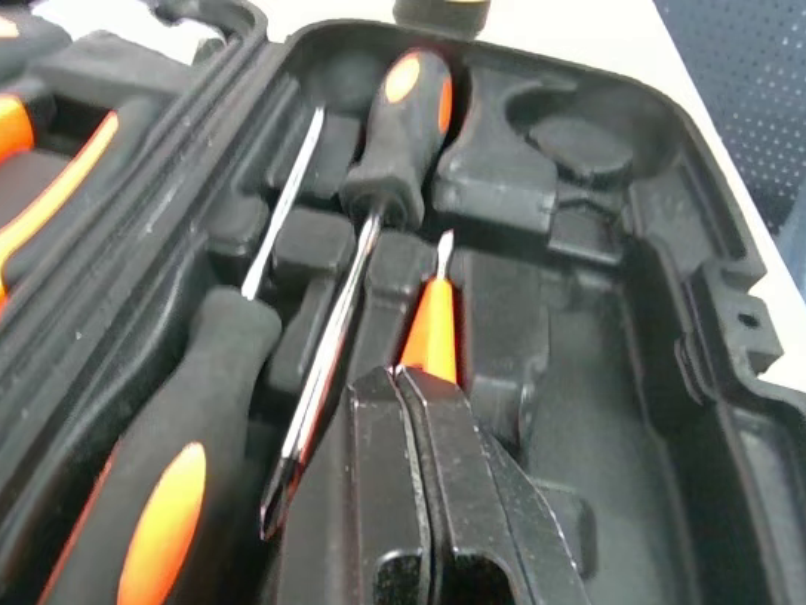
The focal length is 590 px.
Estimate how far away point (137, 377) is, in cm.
11.0
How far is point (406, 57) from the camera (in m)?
0.20
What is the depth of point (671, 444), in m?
0.13
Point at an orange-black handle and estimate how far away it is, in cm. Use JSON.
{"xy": [135, 592], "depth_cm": 8.3}
